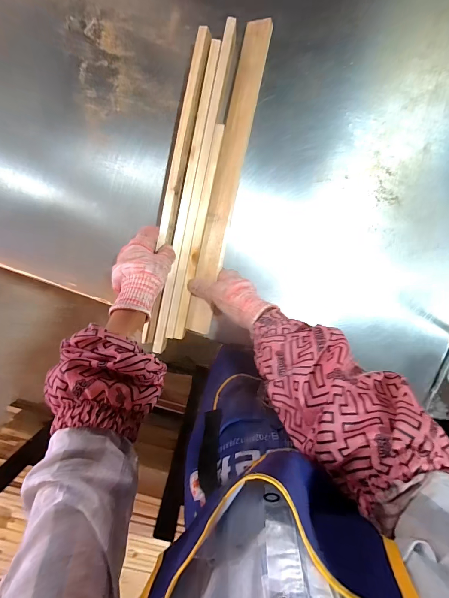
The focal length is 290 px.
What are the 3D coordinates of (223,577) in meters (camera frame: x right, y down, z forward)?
(-0.001, 0.176, 0.186)

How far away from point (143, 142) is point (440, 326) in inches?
23.87

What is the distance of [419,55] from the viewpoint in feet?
1.57

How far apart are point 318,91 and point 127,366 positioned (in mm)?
526

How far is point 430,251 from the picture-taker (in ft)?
1.67

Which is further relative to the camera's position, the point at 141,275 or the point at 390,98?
the point at 390,98

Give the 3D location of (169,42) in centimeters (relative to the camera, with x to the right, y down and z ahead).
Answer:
(-9.1, -42.3, 48.4)

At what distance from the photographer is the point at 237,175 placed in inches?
18.56

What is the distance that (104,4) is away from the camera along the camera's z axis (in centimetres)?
47.4

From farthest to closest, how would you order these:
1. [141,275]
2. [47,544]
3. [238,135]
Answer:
1. [238,135]
2. [141,275]
3. [47,544]

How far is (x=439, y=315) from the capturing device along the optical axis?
51.3 cm

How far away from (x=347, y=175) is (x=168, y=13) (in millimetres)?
395

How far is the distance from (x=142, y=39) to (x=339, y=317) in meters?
0.58

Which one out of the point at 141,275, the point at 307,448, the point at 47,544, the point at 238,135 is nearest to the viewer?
the point at 47,544

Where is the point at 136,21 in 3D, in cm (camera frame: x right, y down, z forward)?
(-14.4, -45.3, 47.9)

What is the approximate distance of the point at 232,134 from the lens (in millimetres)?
462

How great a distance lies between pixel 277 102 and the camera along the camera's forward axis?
0.49m

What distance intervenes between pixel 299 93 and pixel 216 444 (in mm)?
587

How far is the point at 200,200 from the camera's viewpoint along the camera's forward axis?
470 mm

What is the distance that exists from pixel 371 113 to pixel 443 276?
1.001 ft

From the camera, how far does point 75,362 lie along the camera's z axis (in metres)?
0.31

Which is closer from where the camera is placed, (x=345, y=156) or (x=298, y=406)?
(x=298, y=406)
